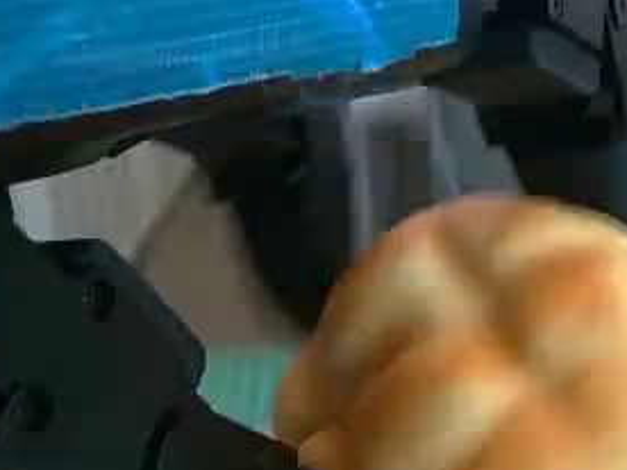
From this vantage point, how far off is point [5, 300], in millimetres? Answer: 85 mm
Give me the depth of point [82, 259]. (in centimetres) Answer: 9.5 cm
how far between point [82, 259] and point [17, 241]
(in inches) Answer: 0.4 in
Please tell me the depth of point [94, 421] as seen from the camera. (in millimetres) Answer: 92 mm
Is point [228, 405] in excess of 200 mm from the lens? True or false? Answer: true
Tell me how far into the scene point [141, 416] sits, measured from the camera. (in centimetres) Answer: 9.7 cm
